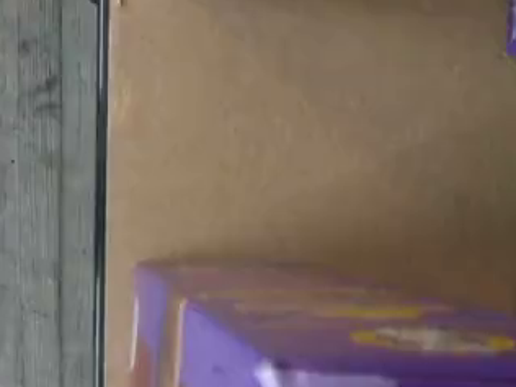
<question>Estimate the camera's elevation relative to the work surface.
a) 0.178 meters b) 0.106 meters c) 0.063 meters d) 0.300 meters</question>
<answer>d)</answer>
